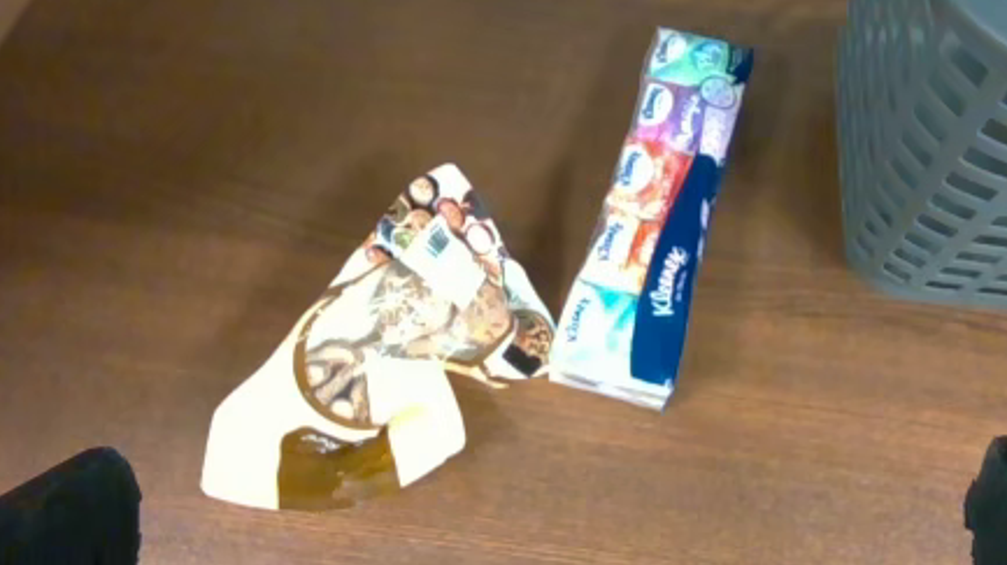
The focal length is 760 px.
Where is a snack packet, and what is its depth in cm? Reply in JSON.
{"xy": [336, 426], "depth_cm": 42.3}
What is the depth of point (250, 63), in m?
0.607
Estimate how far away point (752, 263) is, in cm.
52.2
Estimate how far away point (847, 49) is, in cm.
51.2
